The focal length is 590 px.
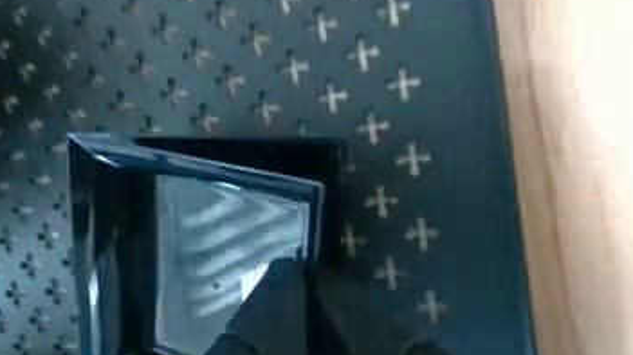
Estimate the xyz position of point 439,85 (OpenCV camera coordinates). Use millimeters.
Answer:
(25, -19, 124)

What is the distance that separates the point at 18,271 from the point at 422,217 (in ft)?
0.388

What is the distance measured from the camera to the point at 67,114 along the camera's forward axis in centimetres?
15.6

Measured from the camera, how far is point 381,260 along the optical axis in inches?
5.13

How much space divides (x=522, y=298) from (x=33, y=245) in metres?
0.130

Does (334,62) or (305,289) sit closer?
(305,289)

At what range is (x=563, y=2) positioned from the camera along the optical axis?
0.392ft

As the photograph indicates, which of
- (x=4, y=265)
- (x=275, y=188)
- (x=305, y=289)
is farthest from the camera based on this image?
(x=4, y=265)

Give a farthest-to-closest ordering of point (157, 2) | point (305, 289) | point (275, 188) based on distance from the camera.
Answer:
point (157, 2) > point (275, 188) > point (305, 289)

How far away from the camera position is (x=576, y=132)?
4.74 inches

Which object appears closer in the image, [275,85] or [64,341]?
[275,85]

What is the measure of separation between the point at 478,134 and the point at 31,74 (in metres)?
0.122

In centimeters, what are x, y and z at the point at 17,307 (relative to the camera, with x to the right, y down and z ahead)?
(-9.0, 3.9, 16.5)

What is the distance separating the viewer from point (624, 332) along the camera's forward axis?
120mm

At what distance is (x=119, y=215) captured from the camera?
0.438 ft

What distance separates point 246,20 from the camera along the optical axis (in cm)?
13.7

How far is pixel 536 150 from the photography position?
123 millimetres

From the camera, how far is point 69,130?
155 mm

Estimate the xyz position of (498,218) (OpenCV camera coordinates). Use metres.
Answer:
(0.036, 0.008, 0.122)

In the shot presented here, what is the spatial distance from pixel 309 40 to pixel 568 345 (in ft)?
0.276

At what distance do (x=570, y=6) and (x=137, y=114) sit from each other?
3.99 inches

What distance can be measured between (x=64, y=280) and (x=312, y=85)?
0.090 m

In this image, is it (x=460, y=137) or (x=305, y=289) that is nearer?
(x=305, y=289)
